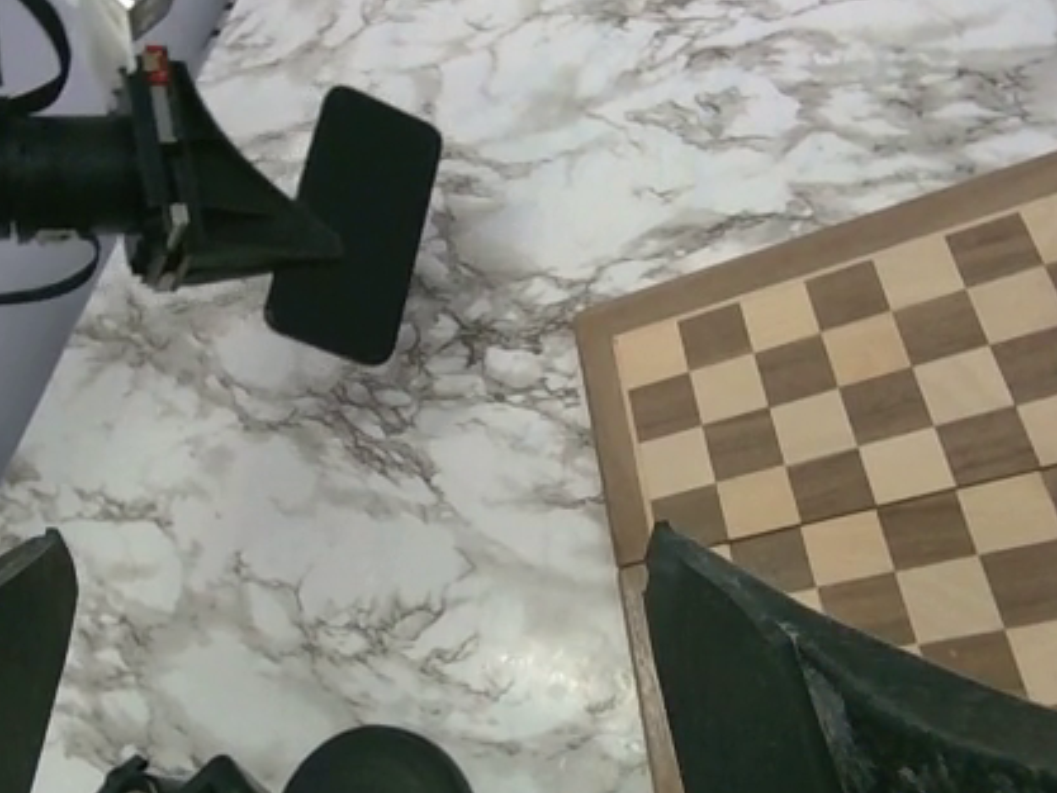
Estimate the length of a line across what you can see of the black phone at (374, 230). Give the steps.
Real size ≈ 5.7 cm
Edges: (314, 214), (417, 242)
Size in the image = sqrt((417 - 314)^2 + (242 - 214)^2) = 107 px
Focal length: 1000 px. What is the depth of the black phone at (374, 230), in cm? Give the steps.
Distance = focal length * real size / size in the image = 1000 * 5.7 / 107 = 53.3 cm
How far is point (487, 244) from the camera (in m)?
0.606
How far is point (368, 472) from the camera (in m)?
0.580
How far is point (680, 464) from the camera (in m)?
0.462
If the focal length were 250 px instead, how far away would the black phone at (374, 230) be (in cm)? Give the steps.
Distance = focal length * real size / size in the image = 250 * 5.7 / 107 = 13.3 cm
